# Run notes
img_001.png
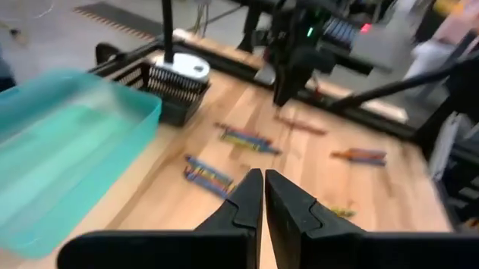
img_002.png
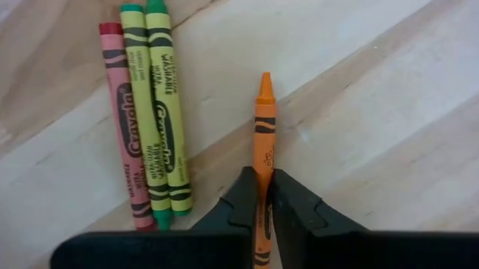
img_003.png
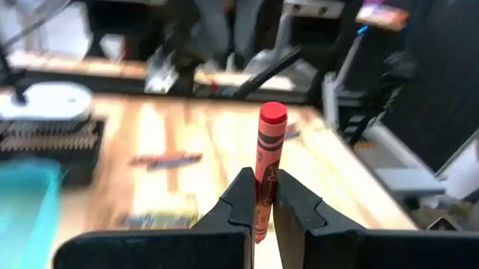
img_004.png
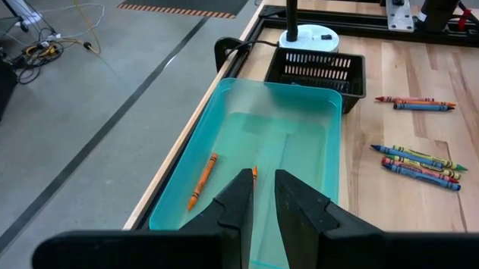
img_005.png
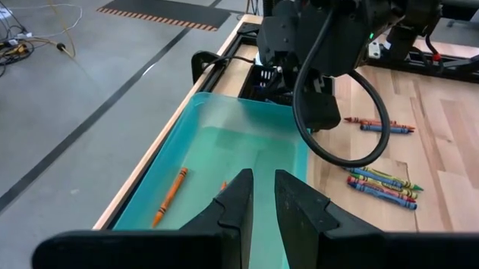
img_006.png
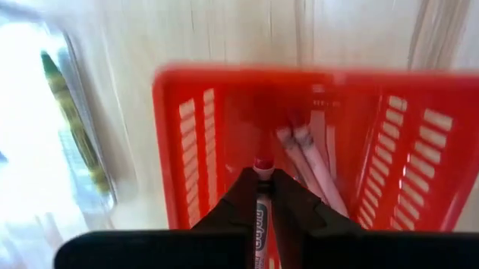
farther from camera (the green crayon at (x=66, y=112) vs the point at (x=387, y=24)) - The green crayon at (x=66, y=112).
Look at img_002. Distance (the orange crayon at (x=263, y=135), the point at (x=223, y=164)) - 2cm.
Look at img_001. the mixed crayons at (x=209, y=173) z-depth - 39cm.
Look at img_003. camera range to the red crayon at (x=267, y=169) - 9cm.
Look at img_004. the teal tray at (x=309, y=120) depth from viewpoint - 40cm.
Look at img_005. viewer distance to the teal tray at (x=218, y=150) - 40cm.
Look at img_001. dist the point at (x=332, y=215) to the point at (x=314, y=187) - 37cm.
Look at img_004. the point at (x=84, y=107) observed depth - 178cm.
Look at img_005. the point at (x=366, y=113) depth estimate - 46cm.
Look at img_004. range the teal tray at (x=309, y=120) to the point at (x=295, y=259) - 34cm.
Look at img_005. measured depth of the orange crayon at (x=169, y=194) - 33cm.
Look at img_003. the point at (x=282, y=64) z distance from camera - 60cm.
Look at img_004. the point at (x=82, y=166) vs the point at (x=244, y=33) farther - The point at (x=82, y=166).
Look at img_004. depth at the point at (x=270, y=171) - 35cm.
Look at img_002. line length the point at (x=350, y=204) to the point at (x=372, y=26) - 8cm.
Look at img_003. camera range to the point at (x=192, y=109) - 57cm.
